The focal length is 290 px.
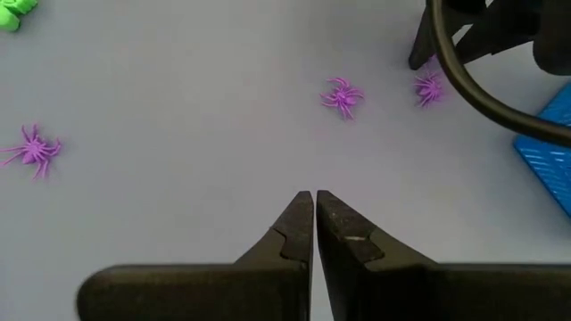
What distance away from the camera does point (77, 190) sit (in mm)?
183

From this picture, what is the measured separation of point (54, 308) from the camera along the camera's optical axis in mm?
181

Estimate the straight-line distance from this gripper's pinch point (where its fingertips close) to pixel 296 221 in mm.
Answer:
31

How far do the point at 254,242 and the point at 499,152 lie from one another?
0.698 ft

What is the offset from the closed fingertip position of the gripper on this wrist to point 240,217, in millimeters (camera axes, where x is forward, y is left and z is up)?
(93, 41, -21)

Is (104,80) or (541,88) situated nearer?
(104,80)

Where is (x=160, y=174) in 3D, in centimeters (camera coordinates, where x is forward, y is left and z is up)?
(19.2, 8.3, -0.9)

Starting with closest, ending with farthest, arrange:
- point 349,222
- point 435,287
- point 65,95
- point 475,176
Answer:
1. point 435,287
2. point 349,222
3. point 65,95
4. point 475,176

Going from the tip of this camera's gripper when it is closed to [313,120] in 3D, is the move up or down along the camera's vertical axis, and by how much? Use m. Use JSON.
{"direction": "up", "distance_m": 0.047}

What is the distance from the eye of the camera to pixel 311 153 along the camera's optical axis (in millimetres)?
211

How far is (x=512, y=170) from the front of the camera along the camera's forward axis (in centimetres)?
24.2

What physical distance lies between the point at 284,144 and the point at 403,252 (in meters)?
0.151

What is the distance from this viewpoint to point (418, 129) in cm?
22.6

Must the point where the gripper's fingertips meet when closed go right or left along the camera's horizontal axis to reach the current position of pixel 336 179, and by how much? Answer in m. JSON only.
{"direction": "right", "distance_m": 0.028}

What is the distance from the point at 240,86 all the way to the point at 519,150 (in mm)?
231

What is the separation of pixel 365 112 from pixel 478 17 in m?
0.087

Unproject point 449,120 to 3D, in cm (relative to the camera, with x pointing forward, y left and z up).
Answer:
(23.0, -13.2, 3.2)

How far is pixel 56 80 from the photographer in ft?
0.593

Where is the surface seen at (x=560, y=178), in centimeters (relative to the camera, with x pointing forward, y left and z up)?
(22.2, -21.3, -1.4)

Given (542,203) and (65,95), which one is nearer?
(65,95)

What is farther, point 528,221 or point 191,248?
point 528,221

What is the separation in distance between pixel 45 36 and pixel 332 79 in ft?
0.618

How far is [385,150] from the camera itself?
0.221 metres

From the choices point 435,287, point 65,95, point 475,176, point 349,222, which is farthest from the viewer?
point 475,176

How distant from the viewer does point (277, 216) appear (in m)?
0.206

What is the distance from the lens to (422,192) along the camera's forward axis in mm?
227

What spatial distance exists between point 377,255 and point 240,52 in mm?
177
